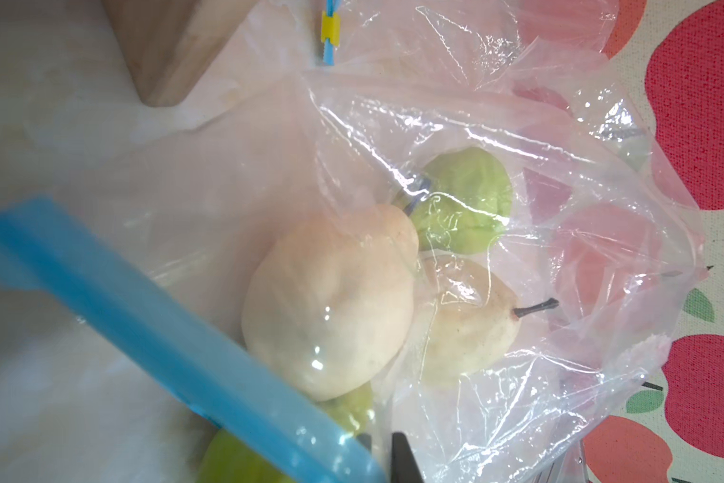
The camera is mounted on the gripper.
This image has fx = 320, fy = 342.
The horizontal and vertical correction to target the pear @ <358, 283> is 0.009 m left and 0.027 m up.
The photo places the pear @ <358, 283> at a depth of 0.124 m.
